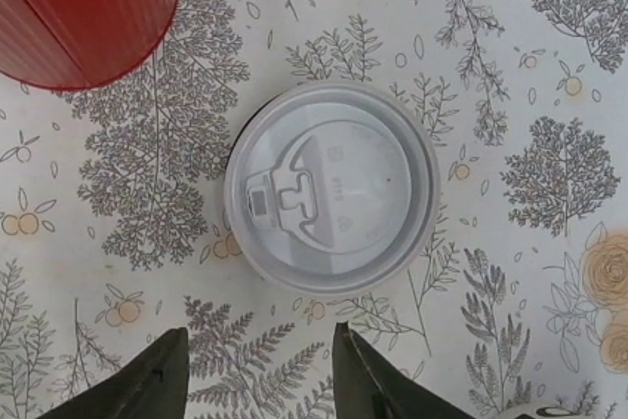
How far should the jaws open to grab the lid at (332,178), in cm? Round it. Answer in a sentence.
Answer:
I'd put it at 9 cm.
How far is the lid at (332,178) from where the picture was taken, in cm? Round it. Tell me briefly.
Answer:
Approximately 26 cm.
